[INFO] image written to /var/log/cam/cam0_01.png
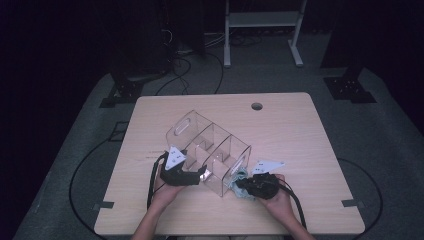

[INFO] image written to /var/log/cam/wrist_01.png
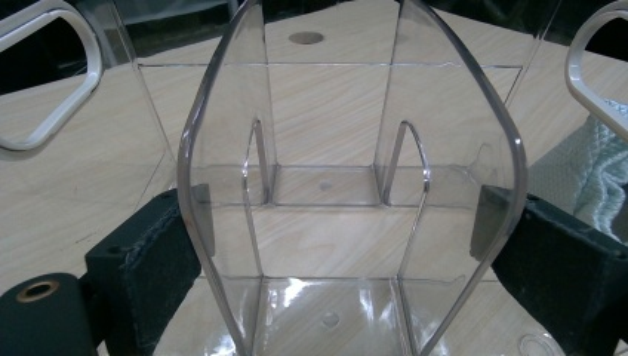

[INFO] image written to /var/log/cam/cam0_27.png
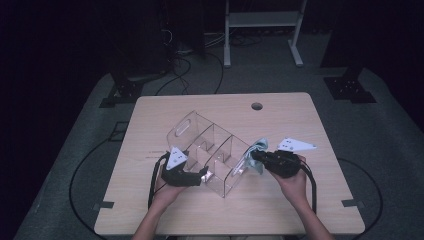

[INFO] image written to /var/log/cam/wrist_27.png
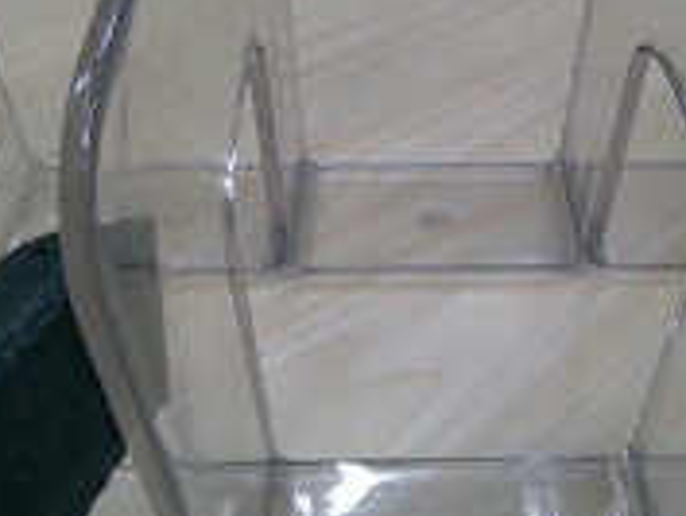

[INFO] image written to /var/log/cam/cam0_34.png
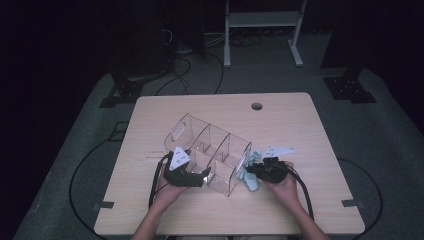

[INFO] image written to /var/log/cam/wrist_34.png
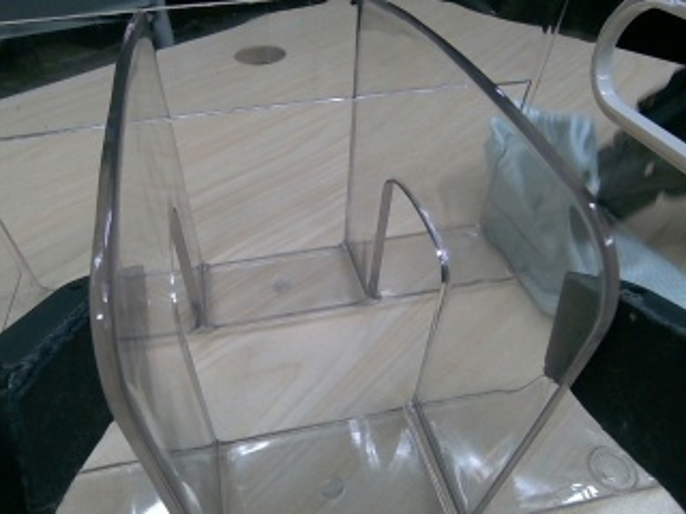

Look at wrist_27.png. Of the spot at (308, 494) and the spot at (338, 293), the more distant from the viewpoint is the spot at (338, 293).
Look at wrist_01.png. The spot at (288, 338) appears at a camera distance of 0.164 metres.
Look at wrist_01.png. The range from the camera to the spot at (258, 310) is 0.173 metres.
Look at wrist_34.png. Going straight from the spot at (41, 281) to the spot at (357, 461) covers 0.183 metres.
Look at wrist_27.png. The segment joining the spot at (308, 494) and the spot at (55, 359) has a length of 0.118 metres.
